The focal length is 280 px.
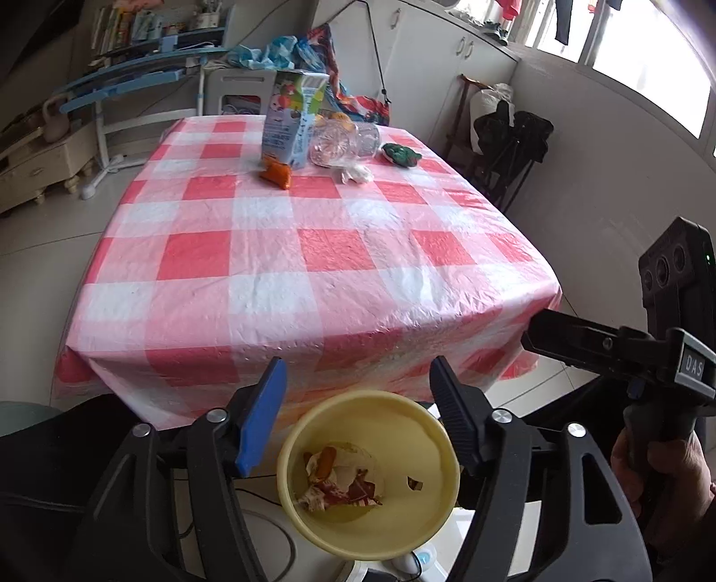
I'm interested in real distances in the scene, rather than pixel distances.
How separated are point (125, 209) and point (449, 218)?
0.359 metres

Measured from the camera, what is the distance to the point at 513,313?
256 millimetres

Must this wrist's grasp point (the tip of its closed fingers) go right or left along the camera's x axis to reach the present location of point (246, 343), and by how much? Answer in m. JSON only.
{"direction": "left", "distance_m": 0.064}

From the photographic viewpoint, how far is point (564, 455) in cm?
5.3

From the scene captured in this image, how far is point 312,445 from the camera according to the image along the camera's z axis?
43.4 centimetres

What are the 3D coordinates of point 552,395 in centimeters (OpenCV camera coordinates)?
(67.0, 35.6, 72.1)

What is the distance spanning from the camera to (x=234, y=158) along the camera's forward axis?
300 millimetres

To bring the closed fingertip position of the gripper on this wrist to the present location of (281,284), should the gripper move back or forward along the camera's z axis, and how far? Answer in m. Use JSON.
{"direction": "forward", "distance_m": 0.053}

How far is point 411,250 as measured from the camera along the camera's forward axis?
249 mm

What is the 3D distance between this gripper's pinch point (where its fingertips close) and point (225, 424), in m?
0.072

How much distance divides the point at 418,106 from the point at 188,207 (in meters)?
1.426

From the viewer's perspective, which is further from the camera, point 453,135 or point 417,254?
point 453,135

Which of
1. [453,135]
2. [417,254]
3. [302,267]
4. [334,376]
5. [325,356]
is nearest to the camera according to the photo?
[325,356]

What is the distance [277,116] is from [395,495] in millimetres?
578

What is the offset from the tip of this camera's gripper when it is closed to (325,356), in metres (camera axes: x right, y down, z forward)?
(-0.021, 0.008, 0.048)

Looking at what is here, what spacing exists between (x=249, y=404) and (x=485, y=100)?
1.595 metres

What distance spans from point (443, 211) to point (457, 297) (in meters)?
0.148

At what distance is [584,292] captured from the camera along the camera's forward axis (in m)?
1.013

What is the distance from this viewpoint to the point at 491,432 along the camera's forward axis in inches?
2.73

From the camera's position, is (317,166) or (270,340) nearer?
(270,340)

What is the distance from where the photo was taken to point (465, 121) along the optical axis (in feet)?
4.175

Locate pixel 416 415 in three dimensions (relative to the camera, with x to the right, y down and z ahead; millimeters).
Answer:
(78, 159, 326)

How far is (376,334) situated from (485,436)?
0.117m

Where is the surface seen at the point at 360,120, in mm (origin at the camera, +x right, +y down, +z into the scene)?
(20, -817, 1138)

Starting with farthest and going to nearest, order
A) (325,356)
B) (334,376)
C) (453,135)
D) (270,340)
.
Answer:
(453,135) > (334,376) > (325,356) > (270,340)

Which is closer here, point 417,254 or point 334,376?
point 334,376

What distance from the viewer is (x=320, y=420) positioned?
0.331 metres
